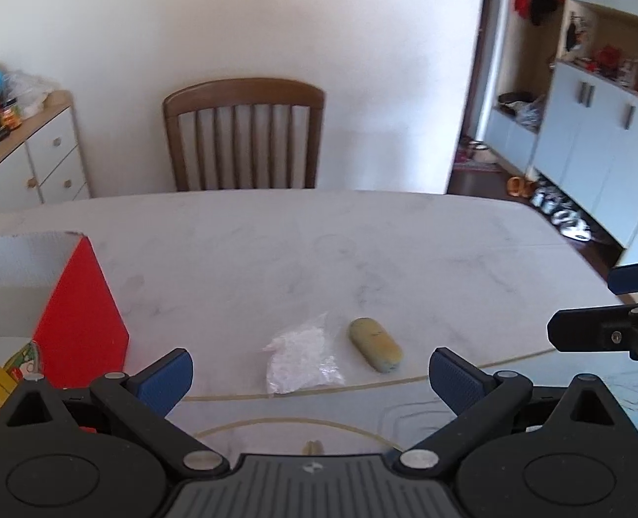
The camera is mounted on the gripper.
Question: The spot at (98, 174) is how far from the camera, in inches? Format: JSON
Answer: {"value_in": 41.3}

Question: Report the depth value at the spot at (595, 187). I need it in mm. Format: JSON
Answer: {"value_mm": 1713}

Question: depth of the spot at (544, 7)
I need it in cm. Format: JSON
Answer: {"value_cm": 194.4}

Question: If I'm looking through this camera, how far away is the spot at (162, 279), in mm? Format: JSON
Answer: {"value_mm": 340}

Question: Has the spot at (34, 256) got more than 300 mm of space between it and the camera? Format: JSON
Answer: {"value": false}

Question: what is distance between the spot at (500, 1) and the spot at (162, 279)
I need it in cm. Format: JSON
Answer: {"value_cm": 304.6}

